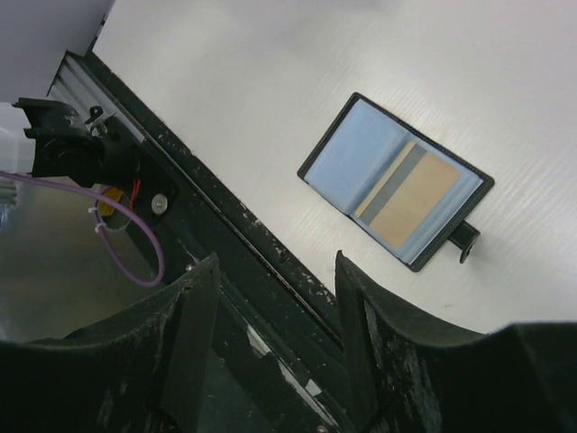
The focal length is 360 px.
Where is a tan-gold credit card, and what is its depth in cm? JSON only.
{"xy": [419, 178], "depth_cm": 31.4}
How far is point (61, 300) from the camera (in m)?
0.590
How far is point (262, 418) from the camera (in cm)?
38.9
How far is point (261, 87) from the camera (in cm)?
41.5
